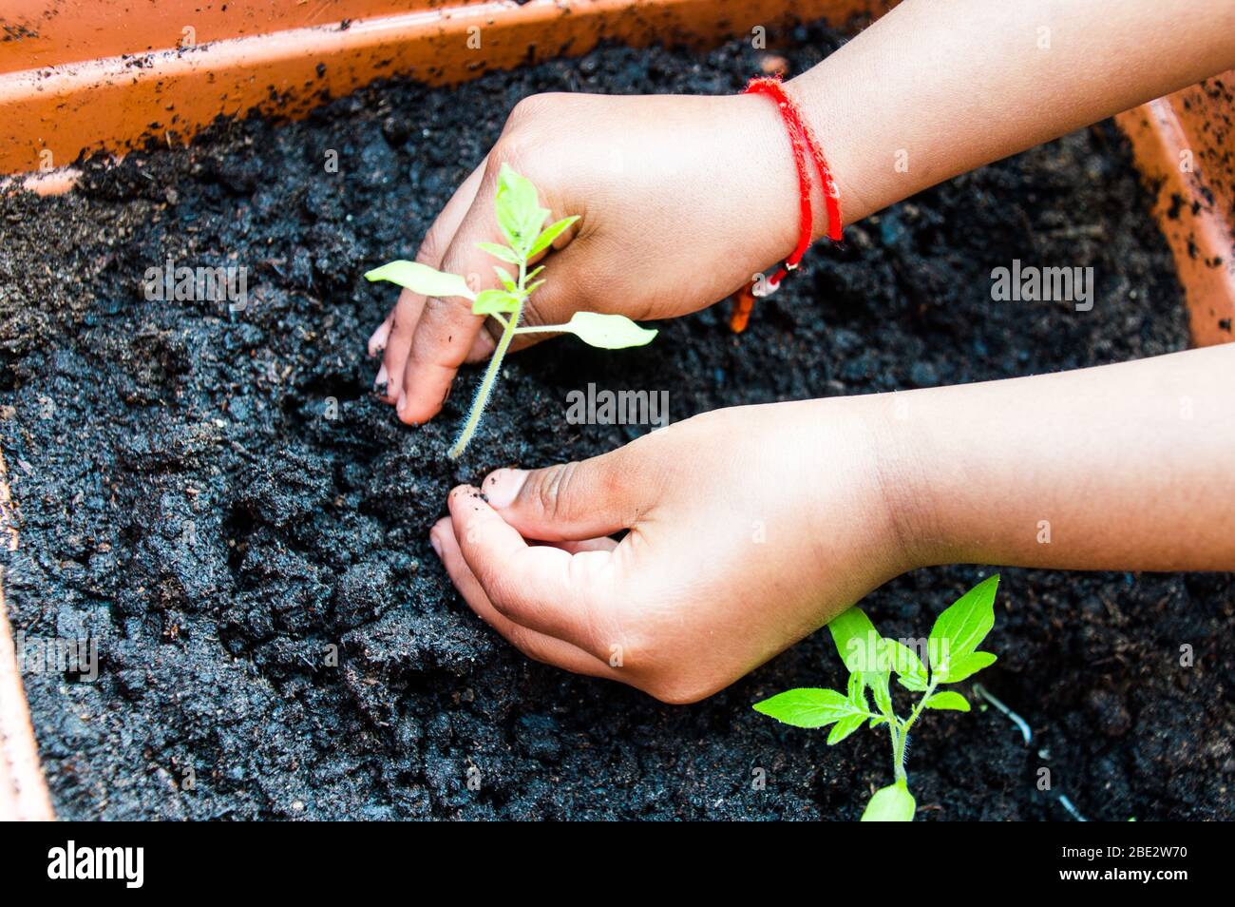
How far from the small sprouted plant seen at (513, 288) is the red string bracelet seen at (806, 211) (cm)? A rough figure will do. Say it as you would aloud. Eight centimetres.
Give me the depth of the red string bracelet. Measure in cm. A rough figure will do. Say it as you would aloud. Forty-one centimetres.
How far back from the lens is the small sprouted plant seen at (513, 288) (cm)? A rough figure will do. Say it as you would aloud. Thirty-nine centimetres.
